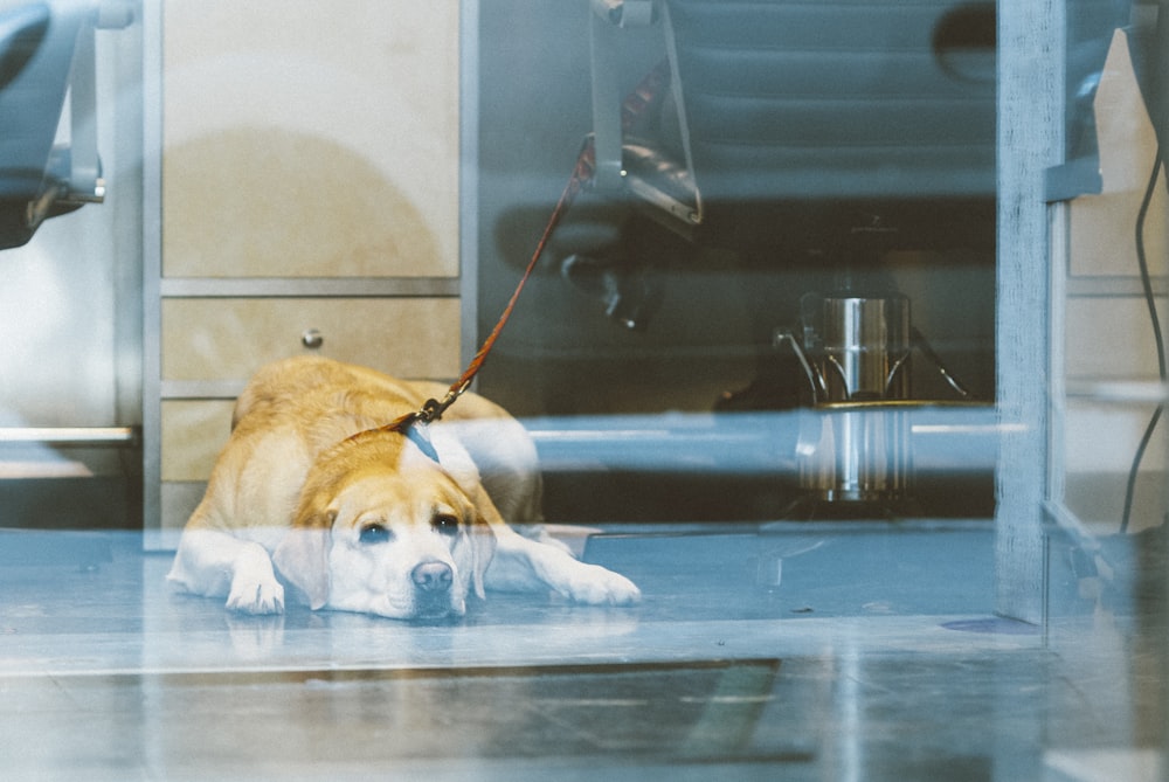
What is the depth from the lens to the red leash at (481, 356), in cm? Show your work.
Edge pixels: (592, 134), (353, 439)
Physical size across the line of sight ≈ 47.2 cm
Size in pixels = √((592 - 353)² + (439 - 134)²) = 387 px
Focal length ≈ 3510 px
Distance from the camera = focal length × physical size / size in pixels = 3510 × 47.2 / 387 = 428.1 cm
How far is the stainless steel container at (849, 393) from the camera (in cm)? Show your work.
Edge pixels: (842, 296), (847, 501)
Physical size across the line of sight ≈ 25.5 cm
Size in pixels = √((847 - 842)² + (501 - 296)²) = 205 px
Distance from the camera = focal length × physical size / size in pixels = 3510 × 25.5 / 205 = 436.6 cm
